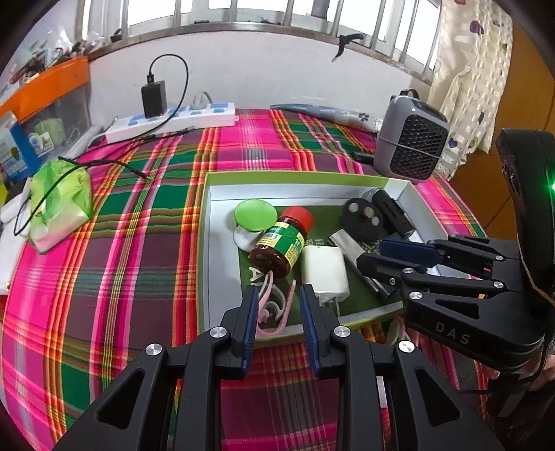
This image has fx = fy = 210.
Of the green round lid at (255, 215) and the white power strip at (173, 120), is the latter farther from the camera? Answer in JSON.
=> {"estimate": true}
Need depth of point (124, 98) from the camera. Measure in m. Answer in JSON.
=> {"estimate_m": 0.362}
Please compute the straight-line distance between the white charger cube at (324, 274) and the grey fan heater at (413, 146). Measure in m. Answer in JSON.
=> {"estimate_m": 0.234}
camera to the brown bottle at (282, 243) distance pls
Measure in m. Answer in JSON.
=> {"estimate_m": 0.146}
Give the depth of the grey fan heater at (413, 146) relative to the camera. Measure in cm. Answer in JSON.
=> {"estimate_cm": 23.4}
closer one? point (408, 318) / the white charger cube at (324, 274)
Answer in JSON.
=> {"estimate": "point (408, 318)"}
